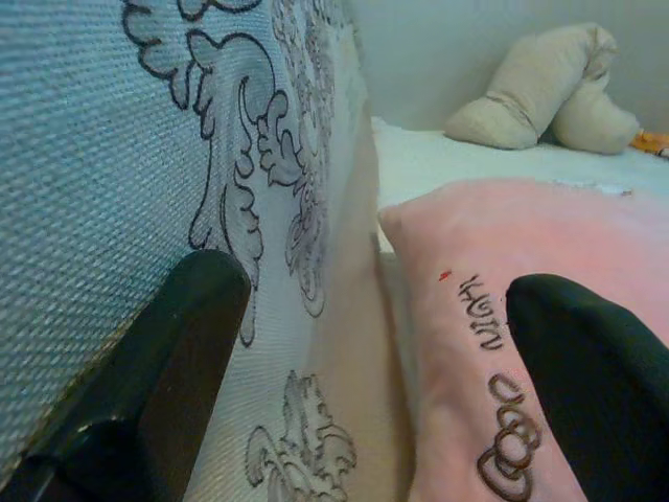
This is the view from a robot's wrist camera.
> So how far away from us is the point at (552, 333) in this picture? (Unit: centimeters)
Around 8.3 cm.
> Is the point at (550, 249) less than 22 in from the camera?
Yes.
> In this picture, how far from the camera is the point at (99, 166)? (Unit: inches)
Around 2.9 in.
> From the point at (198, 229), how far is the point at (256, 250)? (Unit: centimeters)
Around 4.1 cm.
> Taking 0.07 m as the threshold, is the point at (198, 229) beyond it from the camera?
Yes.
